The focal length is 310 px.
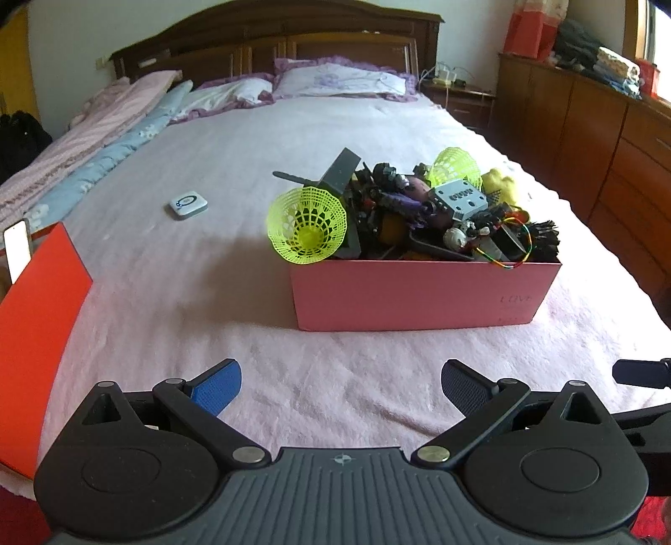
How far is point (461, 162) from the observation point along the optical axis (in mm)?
299

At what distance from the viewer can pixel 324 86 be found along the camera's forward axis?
1.333 metres

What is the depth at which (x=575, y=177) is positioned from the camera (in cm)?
115.0

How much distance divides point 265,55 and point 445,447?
6.389ft

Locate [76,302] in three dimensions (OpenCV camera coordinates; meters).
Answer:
(-0.382, 0.021, 0.331)

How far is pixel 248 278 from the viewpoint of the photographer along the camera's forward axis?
381 millimetres

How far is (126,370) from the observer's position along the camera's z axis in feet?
0.903

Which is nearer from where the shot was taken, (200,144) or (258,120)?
(200,144)

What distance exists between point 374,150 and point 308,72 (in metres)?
1.055

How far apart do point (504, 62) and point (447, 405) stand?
220.8 centimetres

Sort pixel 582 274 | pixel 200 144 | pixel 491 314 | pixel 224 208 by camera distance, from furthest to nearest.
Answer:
pixel 200 144
pixel 224 208
pixel 582 274
pixel 491 314

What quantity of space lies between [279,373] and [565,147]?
5.509 feet

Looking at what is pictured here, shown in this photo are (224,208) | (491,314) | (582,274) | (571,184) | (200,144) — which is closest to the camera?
(491,314)

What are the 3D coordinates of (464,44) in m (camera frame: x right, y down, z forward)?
(0.780, -1.563, 1.453)

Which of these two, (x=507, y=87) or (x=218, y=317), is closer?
(x=218, y=317)

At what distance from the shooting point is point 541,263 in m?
0.266

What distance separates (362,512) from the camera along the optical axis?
0.045 meters

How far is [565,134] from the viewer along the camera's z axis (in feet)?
3.758

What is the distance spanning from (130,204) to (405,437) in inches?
27.45

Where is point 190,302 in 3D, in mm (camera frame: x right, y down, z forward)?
(-185, 18, 349)

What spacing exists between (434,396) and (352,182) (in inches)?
8.67

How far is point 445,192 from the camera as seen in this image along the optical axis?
0.279 m

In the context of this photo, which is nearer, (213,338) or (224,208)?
(213,338)
